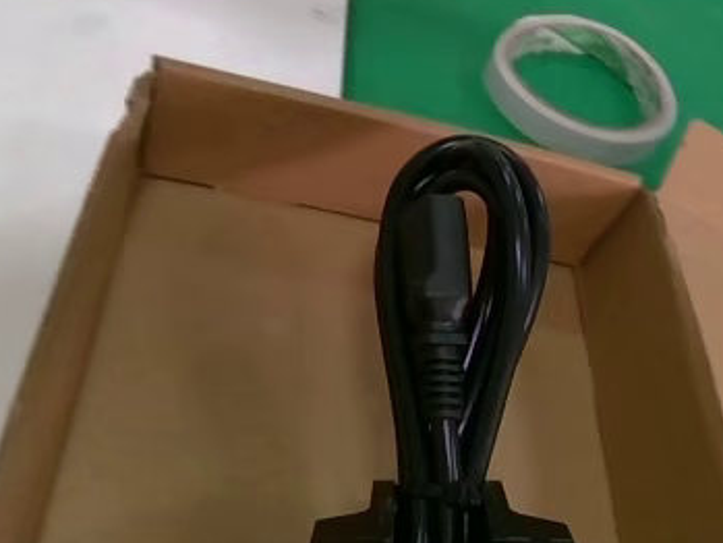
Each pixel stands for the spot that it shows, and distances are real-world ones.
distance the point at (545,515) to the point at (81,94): 226 mm
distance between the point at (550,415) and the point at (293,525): 98 mm
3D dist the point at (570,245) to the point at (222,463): 155 mm
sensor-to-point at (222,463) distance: 238 mm
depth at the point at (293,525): 235 mm
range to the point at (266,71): 343 mm
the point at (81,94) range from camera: 312 mm
